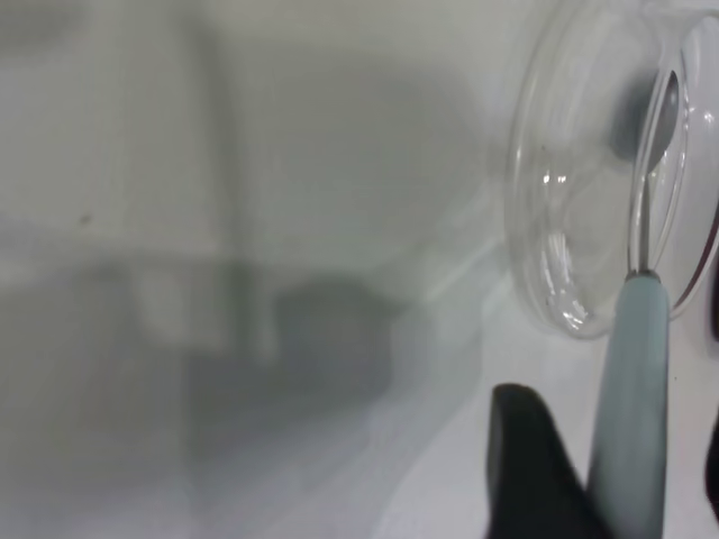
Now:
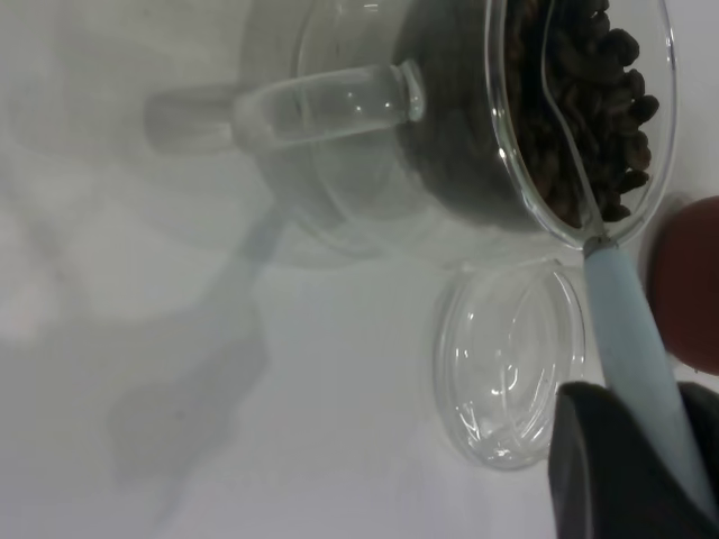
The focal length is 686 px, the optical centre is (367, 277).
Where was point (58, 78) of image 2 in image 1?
out of view
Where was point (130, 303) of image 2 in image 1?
out of view
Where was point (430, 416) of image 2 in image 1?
[535, 202]
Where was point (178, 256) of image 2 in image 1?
out of view
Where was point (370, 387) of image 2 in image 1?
[495, 92]
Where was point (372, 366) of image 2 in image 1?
[507, 62]
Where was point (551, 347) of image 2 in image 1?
[651, 221]
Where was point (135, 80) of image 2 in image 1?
out of view
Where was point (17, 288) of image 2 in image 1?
out of view
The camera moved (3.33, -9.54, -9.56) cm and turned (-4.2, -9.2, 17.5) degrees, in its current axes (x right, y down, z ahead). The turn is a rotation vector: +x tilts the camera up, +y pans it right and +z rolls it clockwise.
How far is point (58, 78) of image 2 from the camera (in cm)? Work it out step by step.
Same point in image 1: out of view, so can't triangulate
Depth: about 16.2 cm
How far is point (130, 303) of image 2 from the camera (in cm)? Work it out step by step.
Same point in image 1: out of view, so can't triangulate
Depth: about 17.6 cm
